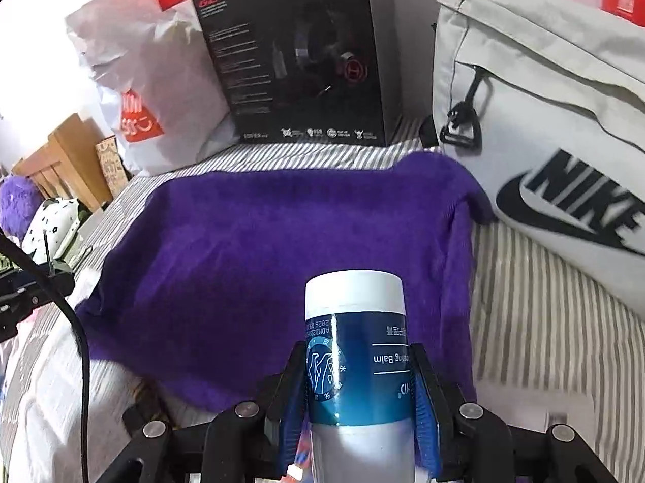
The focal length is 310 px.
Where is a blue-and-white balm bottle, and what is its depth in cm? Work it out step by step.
Location: (360, 382)
Endpoints: (307, 389), (411, 382)
Size in pixels = √((411 − 307)² + (389 − 382)²) = 104 px
Actual size ≈ 3.2 cm
Depth = focal length × actual size / size in pixels = 310 × 3.2 / 104 = 9.5 cm
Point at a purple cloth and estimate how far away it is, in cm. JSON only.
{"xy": [271, 250], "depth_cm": 26.4}
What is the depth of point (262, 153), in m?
0.378
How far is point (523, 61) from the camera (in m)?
0.161
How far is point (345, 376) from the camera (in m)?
0.089
